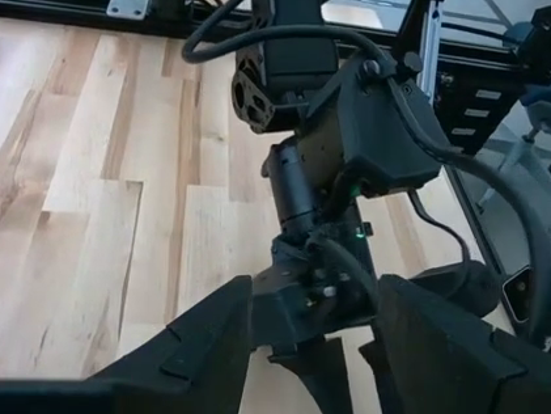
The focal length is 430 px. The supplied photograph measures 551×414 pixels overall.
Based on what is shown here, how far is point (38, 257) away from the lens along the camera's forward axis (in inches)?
14.35

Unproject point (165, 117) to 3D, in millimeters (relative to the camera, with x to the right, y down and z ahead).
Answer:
(-130, -106, 506)

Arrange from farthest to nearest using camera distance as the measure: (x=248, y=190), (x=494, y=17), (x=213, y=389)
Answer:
(x=494, y=17) → (x=248, y=190) → (x=213, y=389)

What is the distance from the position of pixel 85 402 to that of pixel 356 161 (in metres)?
0.219

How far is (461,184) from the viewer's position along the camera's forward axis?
52.3 centimetres

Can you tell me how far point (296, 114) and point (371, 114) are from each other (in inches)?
2.66

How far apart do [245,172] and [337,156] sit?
0.226 metres

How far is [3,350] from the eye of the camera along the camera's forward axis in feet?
1.024

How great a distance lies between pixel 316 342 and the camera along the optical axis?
280mm

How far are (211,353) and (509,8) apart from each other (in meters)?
3.889

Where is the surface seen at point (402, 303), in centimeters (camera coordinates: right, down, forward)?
(2.7, 2.1, 9.0)

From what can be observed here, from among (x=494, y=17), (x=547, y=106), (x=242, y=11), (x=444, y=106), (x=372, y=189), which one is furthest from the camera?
(x=494, y=17)

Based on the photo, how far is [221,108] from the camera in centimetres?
53.6

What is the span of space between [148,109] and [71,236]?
0.194 meters

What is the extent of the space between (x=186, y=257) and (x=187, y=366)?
33.7 centimetres

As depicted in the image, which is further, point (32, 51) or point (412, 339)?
point (32, 51)

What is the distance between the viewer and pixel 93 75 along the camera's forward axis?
0.532 meters

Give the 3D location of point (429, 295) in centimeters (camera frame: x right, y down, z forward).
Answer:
(3.3, 1.9, 9.1)

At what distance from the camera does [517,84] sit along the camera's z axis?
712 mm

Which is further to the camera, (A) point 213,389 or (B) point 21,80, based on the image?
(B) point 21,80

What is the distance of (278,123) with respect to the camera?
1.004 feet

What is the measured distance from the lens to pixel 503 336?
7.1 cm

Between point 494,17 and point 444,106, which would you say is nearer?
point 444,106
